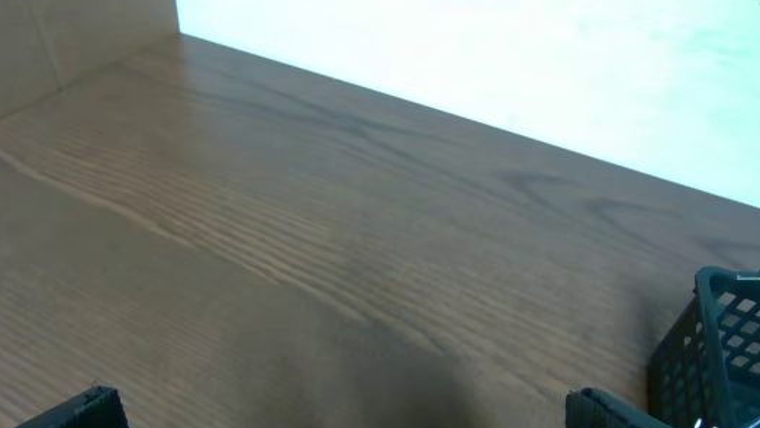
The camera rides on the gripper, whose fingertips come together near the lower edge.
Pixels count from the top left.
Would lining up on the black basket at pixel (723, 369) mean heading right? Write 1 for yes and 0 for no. 1
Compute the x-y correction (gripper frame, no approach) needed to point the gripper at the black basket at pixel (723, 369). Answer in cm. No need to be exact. Aligning the claw with the black basket at pixel (723, 369) in gripper coordinates takes 22 cm to the right and 10 cm down.
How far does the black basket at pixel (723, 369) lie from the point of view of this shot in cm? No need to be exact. The black basket at pixel (723, 369) sits 26 cm from the camera.
